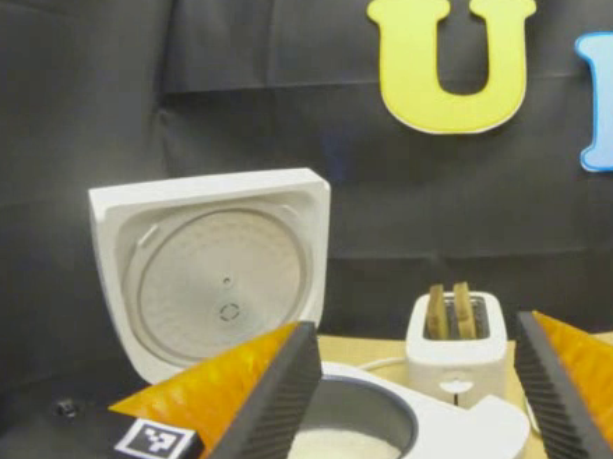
Distance, the toaster near (460, 349) to the inner pot near (338, 448)? (in centimeters)

21.7

Compute the depth of the toaster near (460, 349) in camera coordinates. (in centimeters)

54.2

Pixel (603, 202) — depth? (in centimeters)

74.6

In this picture, how far from the camera is the inner pot near (338, 448)? (in centimeters)

50.9

Estimate the camera's range to pixel (552, 78). (in centimeters)

71.8

Would you say pixel (50, 159) sits under 200 centimeters away from the camera?

yep

Report the depth value at pixel (81, 155). (in centimeters)

81.6

what is distance of pixel (584, 170) to the camera
(in centimeters)

74.6

